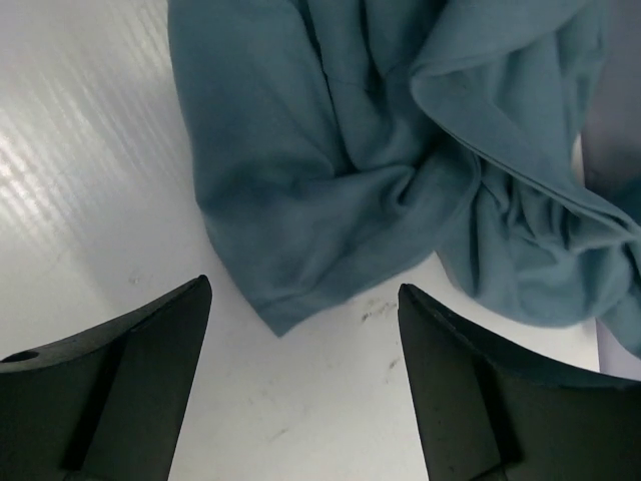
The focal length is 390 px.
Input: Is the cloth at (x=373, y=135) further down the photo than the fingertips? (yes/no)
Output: No
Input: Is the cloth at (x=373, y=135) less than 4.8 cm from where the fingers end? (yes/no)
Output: No
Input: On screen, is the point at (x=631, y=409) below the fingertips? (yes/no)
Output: Yes
